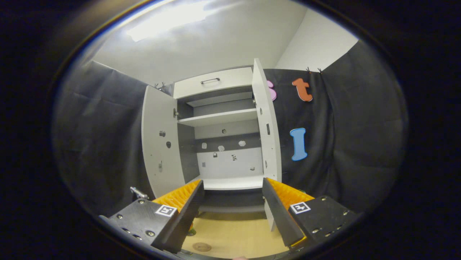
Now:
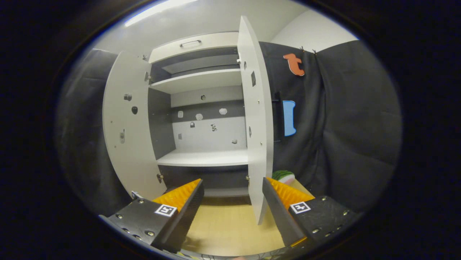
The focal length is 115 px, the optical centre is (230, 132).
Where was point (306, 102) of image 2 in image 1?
[315, 126]
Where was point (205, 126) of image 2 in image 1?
[226, 156]
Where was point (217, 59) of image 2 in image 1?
[234, 95]
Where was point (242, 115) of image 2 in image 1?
[259, 145]
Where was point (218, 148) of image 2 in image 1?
[238, 174]
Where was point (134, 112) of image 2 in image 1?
[168, 146]
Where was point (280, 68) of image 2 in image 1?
[289, 96]
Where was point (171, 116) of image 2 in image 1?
[196, 147]
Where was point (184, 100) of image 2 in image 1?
[207, 133]
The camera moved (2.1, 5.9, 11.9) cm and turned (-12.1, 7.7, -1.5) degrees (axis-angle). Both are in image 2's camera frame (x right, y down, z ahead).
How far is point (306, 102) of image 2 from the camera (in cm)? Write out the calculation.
Same point in image 1: (315, 126)
Lens distortion: too large to triangulate
Estimated depth ≈ 80.5 cm
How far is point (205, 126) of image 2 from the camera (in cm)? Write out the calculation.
Same point in image 1: (226, 156)
Lens distortion: small
Corrected for the turn = (226, 156) rotated by (12.1, -7.7, 1.5) degrees = (210, 131)
Disparity in x = 210 - 205 = 5 px, too small to triangulate
Estimated depth ≈ 74.7 cm
